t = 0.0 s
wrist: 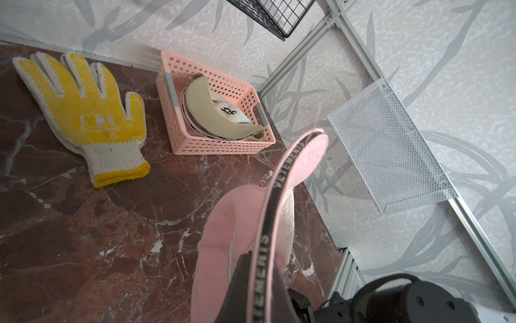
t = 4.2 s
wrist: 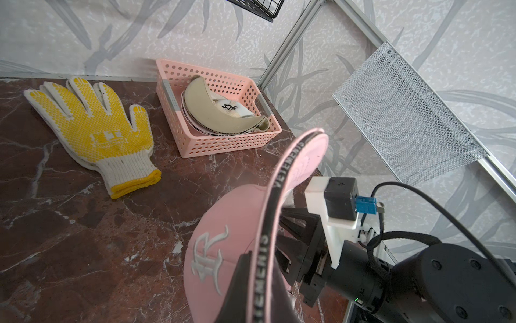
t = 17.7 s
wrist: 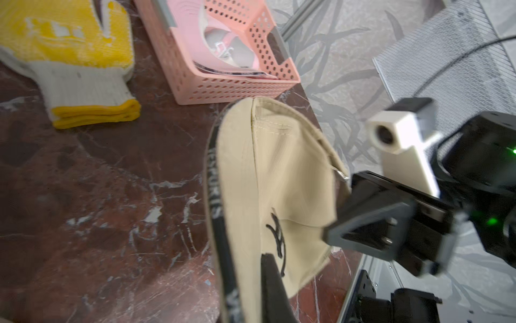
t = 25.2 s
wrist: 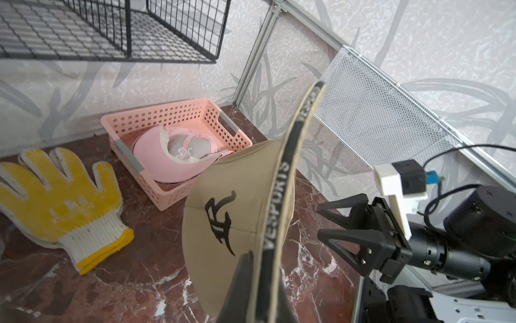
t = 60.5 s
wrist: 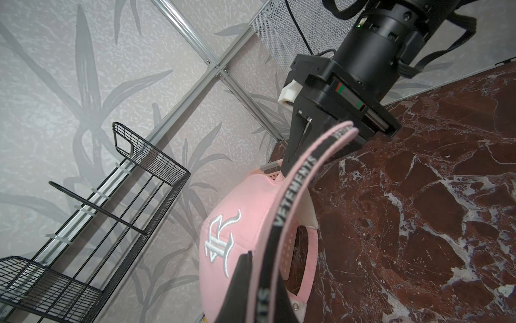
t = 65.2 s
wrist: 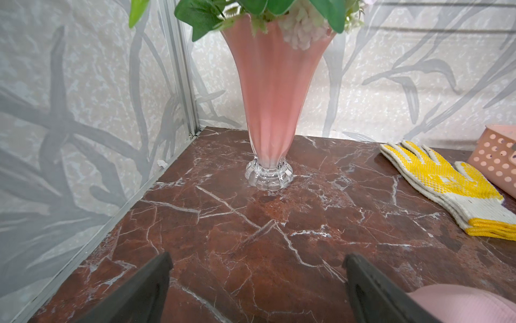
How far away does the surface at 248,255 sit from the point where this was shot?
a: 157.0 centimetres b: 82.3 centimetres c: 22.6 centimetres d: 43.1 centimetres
c

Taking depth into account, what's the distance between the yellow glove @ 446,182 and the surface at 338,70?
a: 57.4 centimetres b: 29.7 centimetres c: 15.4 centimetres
b

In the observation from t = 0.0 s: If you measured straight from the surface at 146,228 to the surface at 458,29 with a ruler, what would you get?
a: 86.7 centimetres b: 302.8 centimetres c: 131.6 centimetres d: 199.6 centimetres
a

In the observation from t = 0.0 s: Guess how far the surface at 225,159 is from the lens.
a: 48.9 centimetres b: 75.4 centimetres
a

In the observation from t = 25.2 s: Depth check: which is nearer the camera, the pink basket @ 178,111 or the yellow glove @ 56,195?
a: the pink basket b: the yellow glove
b

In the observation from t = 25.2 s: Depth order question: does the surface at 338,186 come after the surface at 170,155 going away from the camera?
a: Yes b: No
a

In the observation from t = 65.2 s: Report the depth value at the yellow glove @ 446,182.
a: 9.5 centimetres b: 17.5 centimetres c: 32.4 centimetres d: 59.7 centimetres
c

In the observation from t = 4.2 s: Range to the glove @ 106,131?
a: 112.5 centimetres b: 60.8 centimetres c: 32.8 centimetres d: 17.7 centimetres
c

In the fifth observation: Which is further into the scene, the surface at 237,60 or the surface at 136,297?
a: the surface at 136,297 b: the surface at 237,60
b

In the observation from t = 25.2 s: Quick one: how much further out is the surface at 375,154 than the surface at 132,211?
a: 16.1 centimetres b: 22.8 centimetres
b

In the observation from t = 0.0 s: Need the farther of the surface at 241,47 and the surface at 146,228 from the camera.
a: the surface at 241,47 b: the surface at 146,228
a

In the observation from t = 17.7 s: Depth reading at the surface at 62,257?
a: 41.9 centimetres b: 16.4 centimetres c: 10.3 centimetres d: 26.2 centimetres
b

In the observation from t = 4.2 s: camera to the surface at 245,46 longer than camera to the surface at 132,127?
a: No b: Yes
b

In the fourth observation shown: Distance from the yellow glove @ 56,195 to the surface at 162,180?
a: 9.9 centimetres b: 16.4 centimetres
b

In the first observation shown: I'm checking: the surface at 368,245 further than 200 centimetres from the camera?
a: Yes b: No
b

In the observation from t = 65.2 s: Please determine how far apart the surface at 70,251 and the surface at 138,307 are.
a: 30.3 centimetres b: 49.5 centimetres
a

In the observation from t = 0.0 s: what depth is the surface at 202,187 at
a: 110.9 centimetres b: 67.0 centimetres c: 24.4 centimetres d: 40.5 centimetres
d

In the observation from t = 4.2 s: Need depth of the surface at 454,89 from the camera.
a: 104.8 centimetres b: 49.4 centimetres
b

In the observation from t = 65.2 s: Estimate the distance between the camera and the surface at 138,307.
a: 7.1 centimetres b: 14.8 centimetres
a

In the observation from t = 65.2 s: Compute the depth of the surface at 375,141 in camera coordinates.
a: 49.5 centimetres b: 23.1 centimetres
a

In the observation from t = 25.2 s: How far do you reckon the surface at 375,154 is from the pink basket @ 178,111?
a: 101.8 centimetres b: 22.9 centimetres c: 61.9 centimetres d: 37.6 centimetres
c

